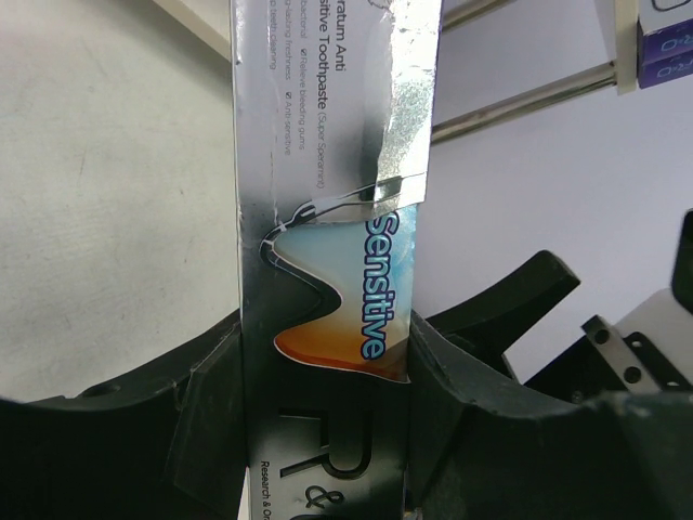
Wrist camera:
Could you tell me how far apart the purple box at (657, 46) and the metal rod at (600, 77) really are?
6.8 centimeters
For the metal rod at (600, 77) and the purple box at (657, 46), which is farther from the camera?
the metal rod
